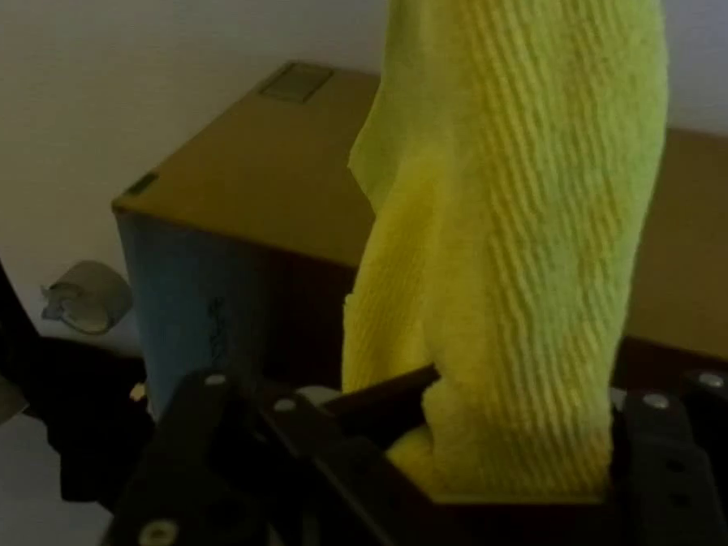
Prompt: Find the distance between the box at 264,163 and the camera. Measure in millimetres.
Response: around 352 millimetres

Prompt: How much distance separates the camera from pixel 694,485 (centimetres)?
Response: around 9.3 centimetres

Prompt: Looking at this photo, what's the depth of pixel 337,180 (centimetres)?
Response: around 34.5 centimetres

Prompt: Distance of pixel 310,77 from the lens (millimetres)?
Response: around 481 millimetres

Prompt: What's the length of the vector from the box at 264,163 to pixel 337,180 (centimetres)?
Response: around 4.6 centimetres

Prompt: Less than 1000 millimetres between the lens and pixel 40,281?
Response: yes

